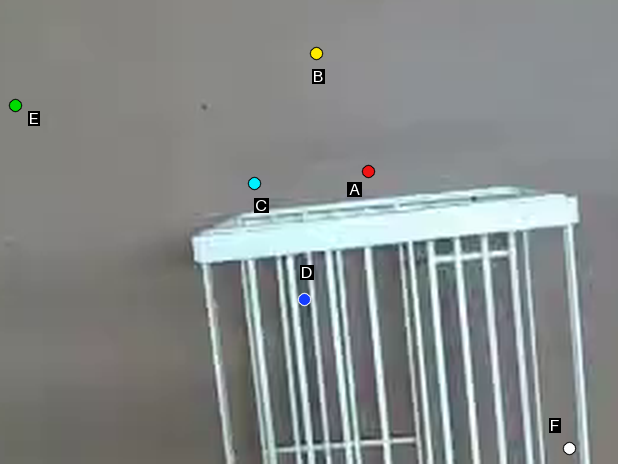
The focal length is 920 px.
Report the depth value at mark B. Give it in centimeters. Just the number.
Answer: 58.7
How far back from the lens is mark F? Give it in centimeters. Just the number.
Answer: 59.6
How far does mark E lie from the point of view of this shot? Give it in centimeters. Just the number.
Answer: 60.1
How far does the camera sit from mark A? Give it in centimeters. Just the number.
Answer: 59.1
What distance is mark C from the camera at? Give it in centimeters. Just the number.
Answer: 59.5
